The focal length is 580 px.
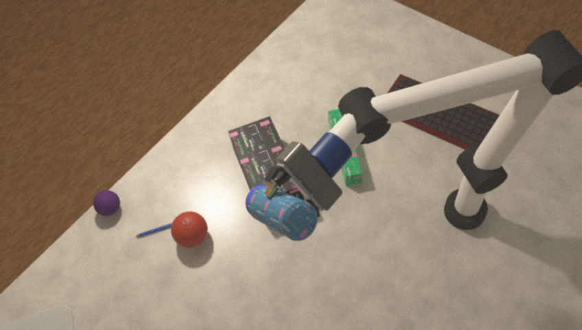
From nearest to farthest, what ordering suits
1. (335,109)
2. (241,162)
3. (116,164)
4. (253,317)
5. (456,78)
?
1. (456,78)
2. (253,317)
3. (241,162)
4. (335,109)
5. (116,164)

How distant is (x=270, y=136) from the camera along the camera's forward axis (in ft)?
4.488

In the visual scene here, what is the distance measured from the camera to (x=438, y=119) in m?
1.435

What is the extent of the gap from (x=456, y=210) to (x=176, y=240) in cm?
62.7

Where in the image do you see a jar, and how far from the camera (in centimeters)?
(282, 213), 91.2 centimeters

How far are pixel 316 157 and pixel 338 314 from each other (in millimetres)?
407

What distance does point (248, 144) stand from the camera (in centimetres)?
136.1

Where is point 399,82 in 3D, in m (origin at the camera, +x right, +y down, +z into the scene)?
(0.281, -0.213, 1.505)

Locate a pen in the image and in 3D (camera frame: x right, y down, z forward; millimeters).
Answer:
(154,230), at (-319, 152, 1346)

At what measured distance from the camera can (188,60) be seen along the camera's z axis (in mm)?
2714

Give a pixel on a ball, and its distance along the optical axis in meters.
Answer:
(106, 203), 1.338 meters

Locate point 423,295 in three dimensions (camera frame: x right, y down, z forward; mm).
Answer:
(280, 277, 1225)

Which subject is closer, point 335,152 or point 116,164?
point 335,152

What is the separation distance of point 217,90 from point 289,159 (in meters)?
0.664

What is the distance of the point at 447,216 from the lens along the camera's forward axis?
1.300m

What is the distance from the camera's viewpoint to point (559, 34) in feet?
2.995

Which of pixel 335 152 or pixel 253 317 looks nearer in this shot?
pixel 335 152

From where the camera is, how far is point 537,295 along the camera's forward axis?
47.52 inches

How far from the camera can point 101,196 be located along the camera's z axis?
4.399 feet

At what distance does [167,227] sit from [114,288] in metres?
0.176
